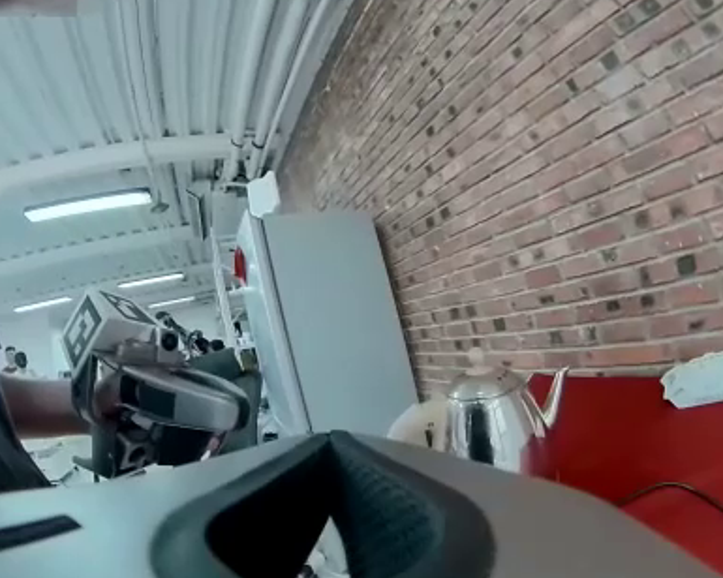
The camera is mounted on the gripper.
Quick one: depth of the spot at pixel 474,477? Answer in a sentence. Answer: The camera sees the spot at pixel 474,477 at a depth of 78 mm.
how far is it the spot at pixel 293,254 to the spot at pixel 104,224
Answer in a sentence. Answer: Between the spot at pixel 293,254 and the spot at pixel 104,224, the distance is 3773 mm.
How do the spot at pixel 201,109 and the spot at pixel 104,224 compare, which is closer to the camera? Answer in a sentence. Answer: Checking the spot at pixel 201,109 against the spot at pixel 104,224, the one with less depth is the spot at pixel 201,109.
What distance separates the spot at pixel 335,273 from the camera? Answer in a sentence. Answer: The distance from the camera to the spot at pixel 335,273 is 1120 mm.
